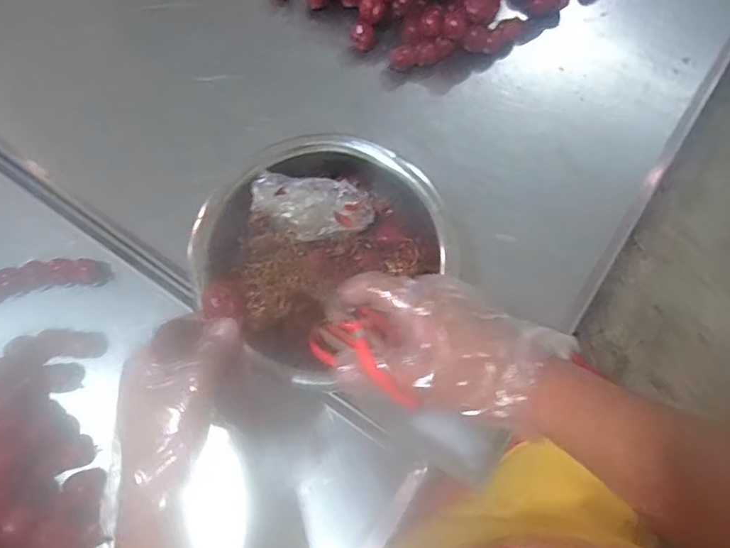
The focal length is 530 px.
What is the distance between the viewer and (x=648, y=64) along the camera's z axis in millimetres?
817

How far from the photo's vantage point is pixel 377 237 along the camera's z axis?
656 millimetres

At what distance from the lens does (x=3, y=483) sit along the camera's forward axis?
52.3 cm

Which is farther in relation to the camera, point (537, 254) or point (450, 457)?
point (537, 254)

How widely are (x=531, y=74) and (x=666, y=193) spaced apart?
1003mm

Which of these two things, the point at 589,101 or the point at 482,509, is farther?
the point at 589,101

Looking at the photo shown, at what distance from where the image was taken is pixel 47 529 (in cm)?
53.3

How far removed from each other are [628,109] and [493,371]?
1.926ft

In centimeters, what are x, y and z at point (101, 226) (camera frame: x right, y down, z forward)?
(-34.4, -6.2, 67.4)

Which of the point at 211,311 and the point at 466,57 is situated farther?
the point at 466,57

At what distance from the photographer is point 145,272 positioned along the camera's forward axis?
0.66 m

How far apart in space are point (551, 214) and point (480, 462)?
0.35m

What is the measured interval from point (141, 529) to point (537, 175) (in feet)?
2.13

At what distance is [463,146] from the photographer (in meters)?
0.77

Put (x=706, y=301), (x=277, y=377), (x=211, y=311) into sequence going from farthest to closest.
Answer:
1. (x=706, y=301)
2. (x=277, y=377)
3. (x=211, y=311)

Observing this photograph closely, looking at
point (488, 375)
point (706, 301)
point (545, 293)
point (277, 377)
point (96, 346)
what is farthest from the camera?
point (706, 301)

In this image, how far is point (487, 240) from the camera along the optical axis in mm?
752

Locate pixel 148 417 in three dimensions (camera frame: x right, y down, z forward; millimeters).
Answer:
(-165, 110, 395)

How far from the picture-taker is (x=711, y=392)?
59.16 inches

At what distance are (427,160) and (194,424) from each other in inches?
19.97

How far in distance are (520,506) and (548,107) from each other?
54.8 centimetres

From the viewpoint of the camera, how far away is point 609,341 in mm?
1490

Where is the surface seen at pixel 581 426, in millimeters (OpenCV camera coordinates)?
(152, 108, 386)
